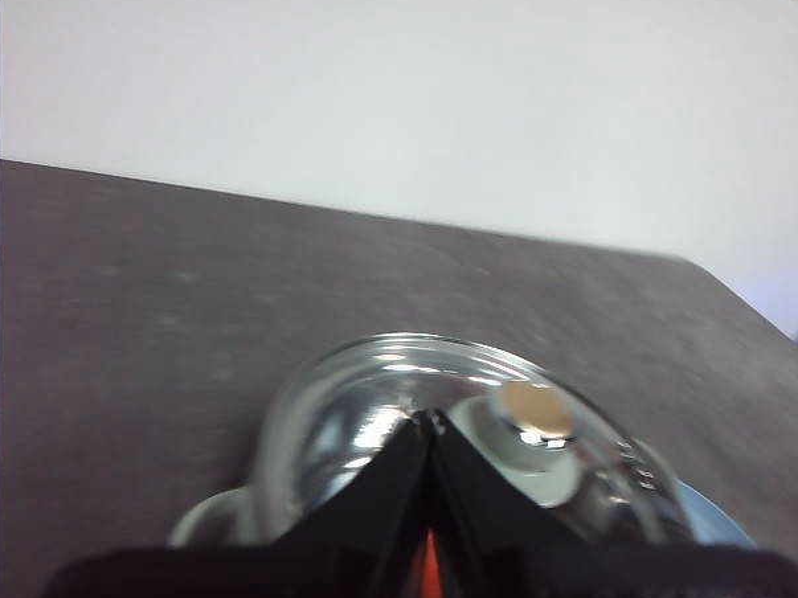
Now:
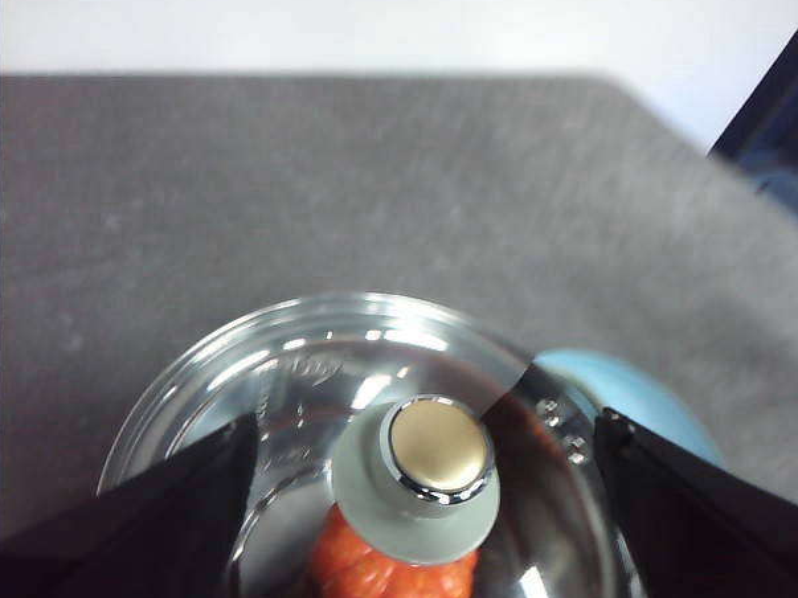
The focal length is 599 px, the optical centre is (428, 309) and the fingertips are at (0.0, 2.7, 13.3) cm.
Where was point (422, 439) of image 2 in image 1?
[522, 402]
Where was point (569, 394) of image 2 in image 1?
[641, 440]
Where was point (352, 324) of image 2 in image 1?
[459, 365]
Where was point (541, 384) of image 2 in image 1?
[616, 429]
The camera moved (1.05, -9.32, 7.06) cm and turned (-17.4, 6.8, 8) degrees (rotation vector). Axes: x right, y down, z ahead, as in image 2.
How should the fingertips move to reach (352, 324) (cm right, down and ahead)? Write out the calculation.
Same point in image 1: (459, 365)
Lens distortion: small
Without the rotation = (459, 365) rotated by (17.4, -6.8, -8) degrees = (382, 181)
Parallax in y = 181 - 324 = -143 px
Pixels from centre = 181 - 309 = -128 px
Depth = (focal length · move down - pixels from centre · move ahead) / parallax = (599 · (-9.32) - (-128) · 7.06) / (-143) = (-5582.68 - (-903.68)) / (-143) = -4679 / (-143) = 32.7 cm
Right of the camera = (x - centre x) · depth / focal length = (352 - 428) · 32.7 / 599 = -4.1 cm
Down from the camera = (y - centre y) · depth / focal length = (324 - 309) · 32.7 / 599 = 0.8 cm
Offset = (right, down, depth) - fingertips = (-4.1, 0.8, 32.7) - (0.0, 2.7, 13.3) = (-4.1, -1.9, 19.4) cm
If I closed now, would that point be between the fingertips? no
